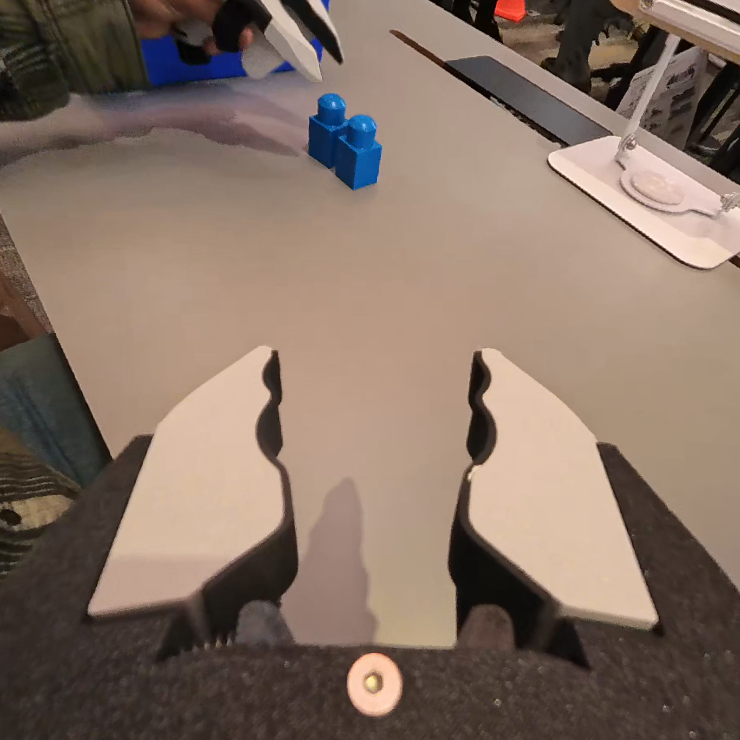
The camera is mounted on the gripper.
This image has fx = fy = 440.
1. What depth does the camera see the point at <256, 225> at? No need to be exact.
39 cm
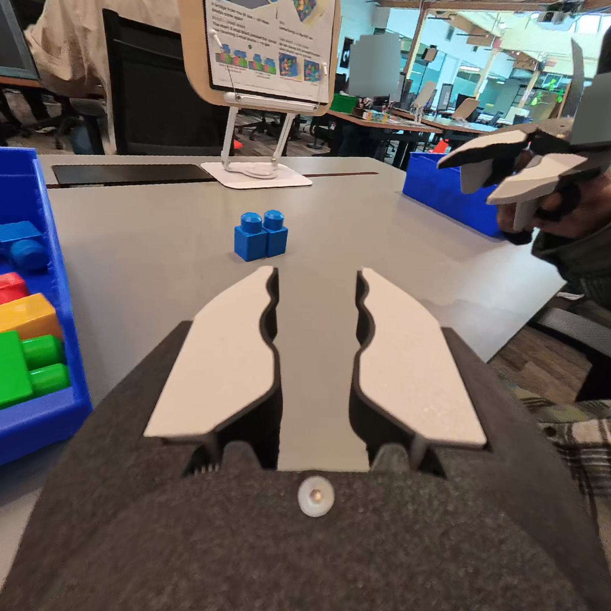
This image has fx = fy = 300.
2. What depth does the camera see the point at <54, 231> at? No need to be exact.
20 cm
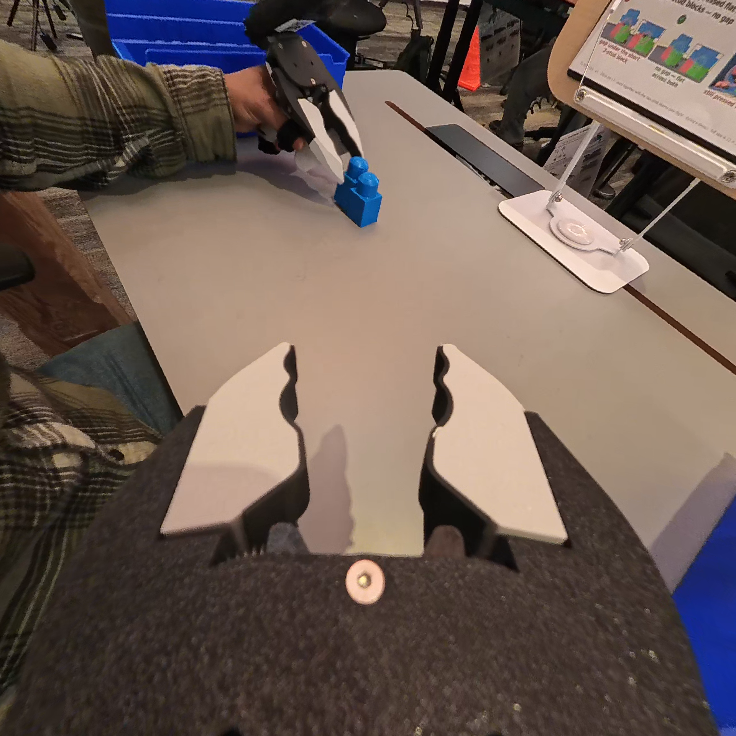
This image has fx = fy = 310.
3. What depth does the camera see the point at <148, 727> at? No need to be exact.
4 cm
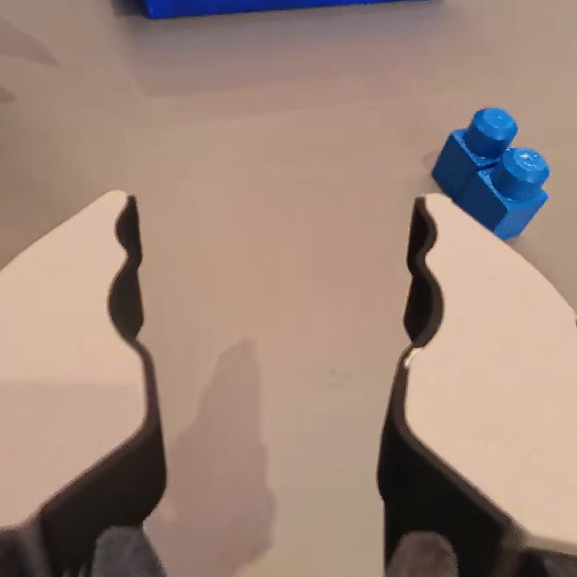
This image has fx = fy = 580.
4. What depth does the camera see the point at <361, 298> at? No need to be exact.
32 cm
